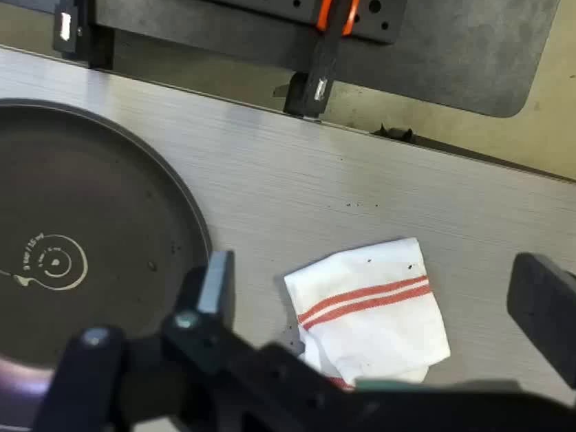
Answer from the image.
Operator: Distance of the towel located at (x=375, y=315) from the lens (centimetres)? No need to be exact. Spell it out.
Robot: fifty-three centimetres
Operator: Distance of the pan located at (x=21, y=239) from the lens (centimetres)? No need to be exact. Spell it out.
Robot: forty-eight centimetres
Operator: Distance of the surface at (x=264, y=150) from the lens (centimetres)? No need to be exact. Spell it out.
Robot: forty-nine centimetres
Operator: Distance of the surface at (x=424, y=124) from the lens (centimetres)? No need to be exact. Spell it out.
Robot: one hundred forty-one centimetres
